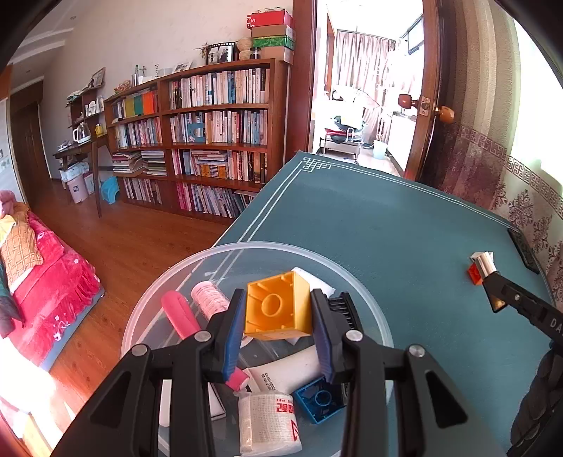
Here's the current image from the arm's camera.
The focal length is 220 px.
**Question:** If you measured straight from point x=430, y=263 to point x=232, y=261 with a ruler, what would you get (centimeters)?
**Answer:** roughly 27.2 cm

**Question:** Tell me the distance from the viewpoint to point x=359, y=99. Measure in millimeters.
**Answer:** roughly 3301 mm

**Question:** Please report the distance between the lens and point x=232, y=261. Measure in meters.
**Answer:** roughly 0.227 m

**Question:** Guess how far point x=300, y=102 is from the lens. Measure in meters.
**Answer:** roughly 1.069 m

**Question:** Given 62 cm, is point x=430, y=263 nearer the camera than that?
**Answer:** yes

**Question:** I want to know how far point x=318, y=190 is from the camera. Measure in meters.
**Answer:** roughly 0.396 m

